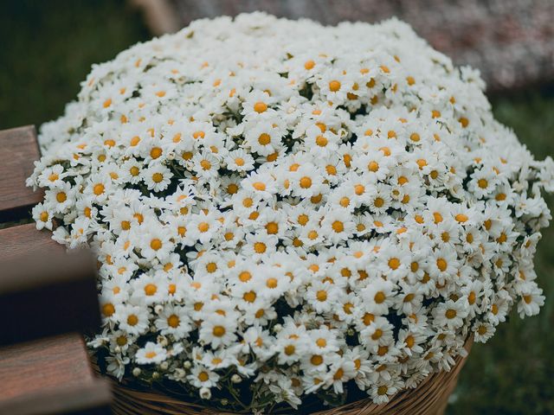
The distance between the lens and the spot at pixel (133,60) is 113.8cm.
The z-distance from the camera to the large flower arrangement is 96.0cm.
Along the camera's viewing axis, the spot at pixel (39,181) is 102.2cm out.
